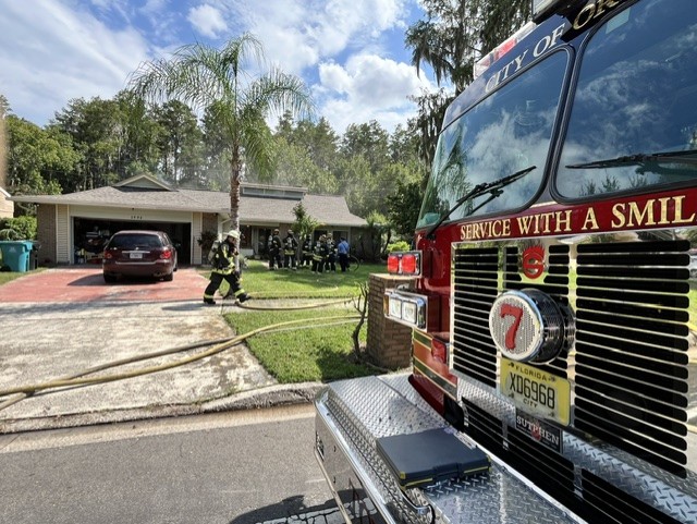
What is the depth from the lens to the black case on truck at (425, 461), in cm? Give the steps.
Edges: (387, 466), (482, 450)
Actual span across the view ≈ 33.6 cm
Span in the image = √((482 − 387)² + (466 − 450)²) = 96 px
Focal length ≈ 400 px
Distance from the camera = focal length × actual span / span in the image = 400 × 33.6 / 96 = 140.0 cm
